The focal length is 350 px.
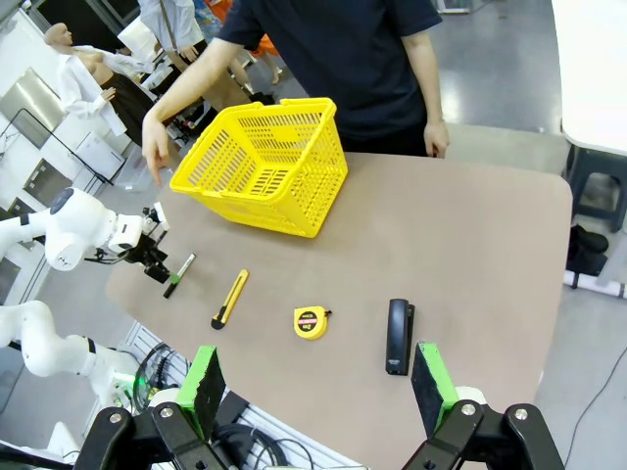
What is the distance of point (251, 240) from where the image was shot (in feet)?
2.711

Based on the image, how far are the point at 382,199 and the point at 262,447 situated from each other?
23.59 inches

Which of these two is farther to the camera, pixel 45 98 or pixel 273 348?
pixel 45 98

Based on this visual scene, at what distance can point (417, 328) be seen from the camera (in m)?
0.553

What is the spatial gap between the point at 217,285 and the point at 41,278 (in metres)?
3.644

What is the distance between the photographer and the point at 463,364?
1.608 ft

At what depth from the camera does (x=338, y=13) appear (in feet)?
2.121

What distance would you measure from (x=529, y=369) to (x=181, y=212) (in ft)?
3.188

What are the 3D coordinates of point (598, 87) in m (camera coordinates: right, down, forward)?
(0.699, -0.386, 0.612)

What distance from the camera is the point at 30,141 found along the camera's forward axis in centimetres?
268.0

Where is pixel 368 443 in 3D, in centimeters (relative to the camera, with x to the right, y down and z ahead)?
(8.5, 30.8, 48.9)

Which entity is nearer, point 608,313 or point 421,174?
point 421,174

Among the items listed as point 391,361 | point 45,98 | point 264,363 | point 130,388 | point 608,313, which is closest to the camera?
point 391,361

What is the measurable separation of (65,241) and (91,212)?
0.080 meters

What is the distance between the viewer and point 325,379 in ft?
1.890

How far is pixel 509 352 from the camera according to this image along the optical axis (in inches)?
18.31

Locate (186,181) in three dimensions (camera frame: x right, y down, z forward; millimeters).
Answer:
(-296, -146, 785)

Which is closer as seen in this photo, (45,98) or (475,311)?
(475,311)

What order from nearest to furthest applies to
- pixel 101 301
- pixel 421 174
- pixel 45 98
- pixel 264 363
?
pixel 264 363 → pixel 421 174 → pixel 101 301 → pixel 45 98

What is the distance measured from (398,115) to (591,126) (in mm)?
488

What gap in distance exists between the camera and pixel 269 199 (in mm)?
576

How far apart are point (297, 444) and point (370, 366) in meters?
0.281

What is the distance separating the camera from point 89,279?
2.694 meters
